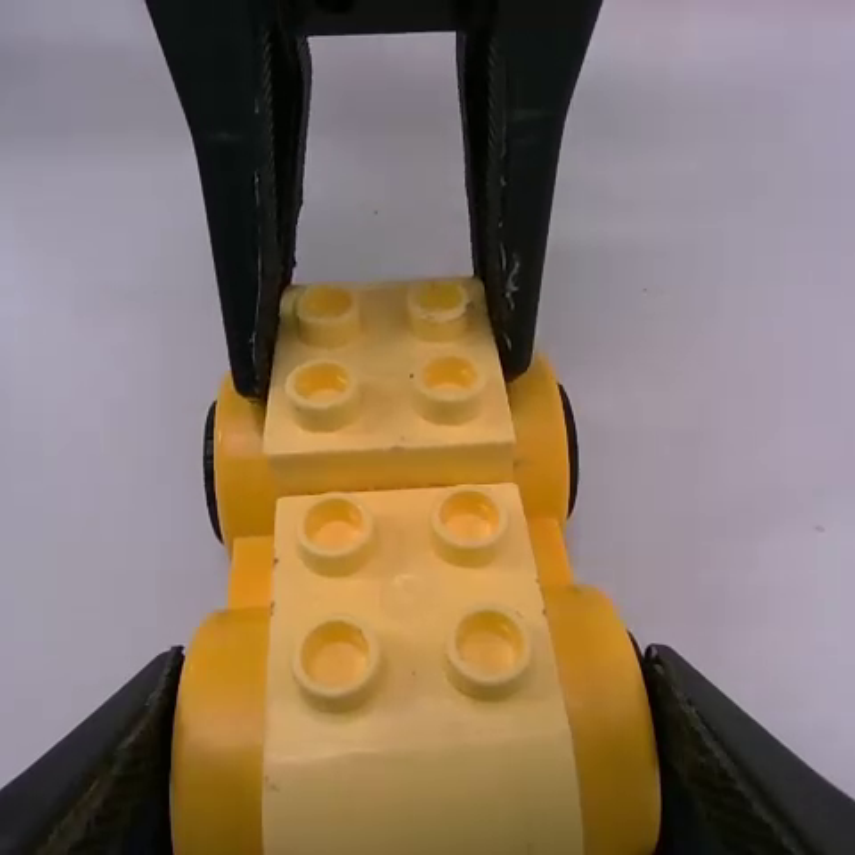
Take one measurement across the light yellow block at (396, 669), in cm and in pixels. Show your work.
True size ≈ 3.3 cm
Edge pixels: (268, 669), (554, 669)
Apparent size = 554 - 268 = 286 px
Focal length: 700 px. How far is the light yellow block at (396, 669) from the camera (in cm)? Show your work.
Distance from the camera = focal length · true size / apparent size = 700 · 3.3 / 286 = 8.1 cm
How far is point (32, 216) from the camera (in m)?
0.205
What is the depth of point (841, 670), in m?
0.112
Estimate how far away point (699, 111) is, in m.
0.241
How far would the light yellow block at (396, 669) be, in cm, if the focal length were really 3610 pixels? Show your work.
Distance from the camera = focal length · true size / apparent size = 3610 · 3.3 / 286 = 41.7 cm
